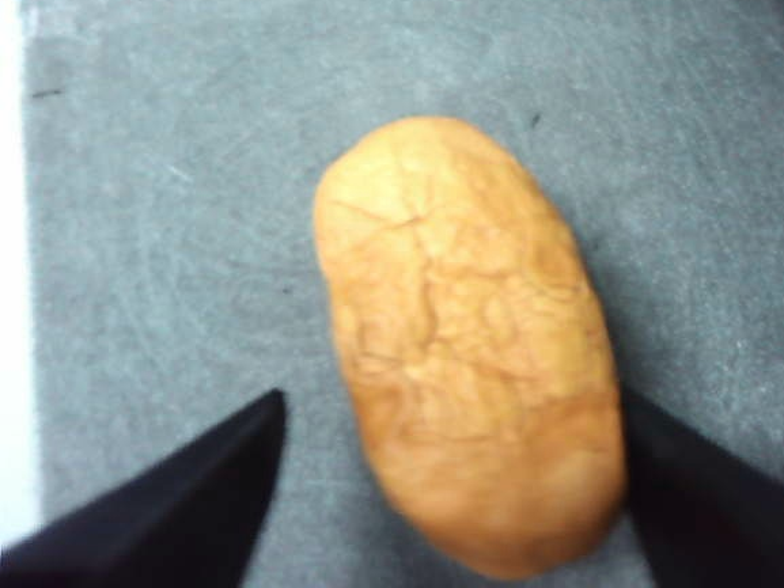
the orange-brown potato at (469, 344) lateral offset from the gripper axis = Right 0.3 centimeters.
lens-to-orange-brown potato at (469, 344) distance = 10.5 centimeters.
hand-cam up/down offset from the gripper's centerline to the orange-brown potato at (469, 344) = Up 2.1 centimeters.
